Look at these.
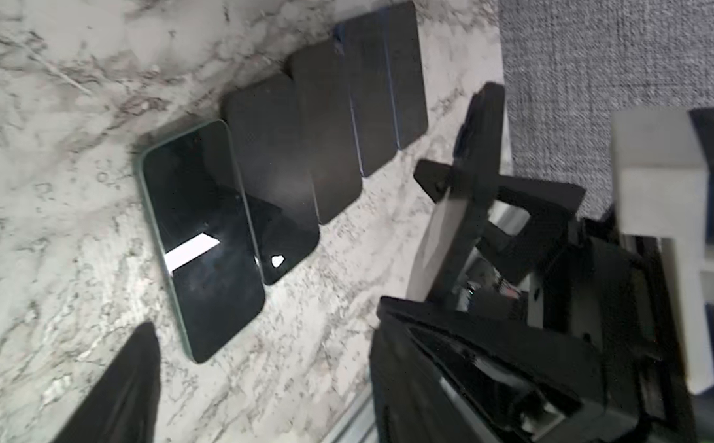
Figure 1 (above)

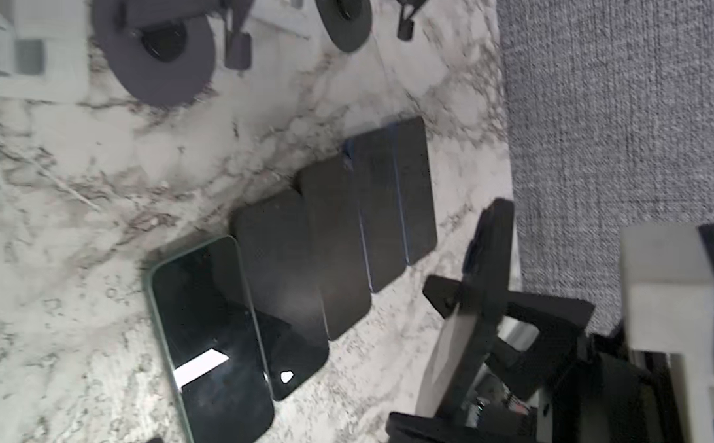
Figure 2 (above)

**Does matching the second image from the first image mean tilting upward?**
yes

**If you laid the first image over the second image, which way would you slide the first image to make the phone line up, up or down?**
down

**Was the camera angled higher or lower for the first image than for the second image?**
lower

